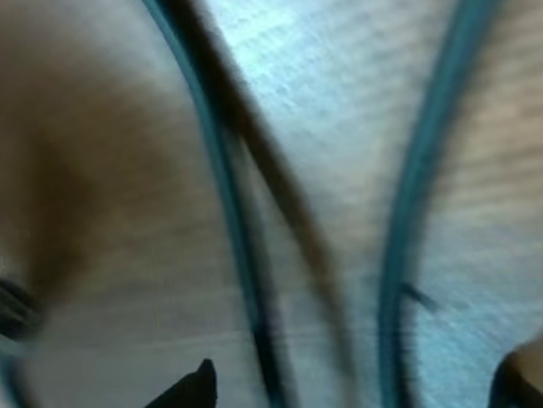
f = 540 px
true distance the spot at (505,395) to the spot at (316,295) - 0.038 m.
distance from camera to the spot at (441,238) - 0.084 m.
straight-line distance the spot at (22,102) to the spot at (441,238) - 0.088 m.
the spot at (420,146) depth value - 0.080 m.
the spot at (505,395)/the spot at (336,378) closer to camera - The spot at (505,395).
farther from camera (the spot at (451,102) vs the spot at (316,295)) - The spot at (316,295).
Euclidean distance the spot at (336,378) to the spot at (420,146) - 0.054 m.
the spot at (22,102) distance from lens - 0.119 m.
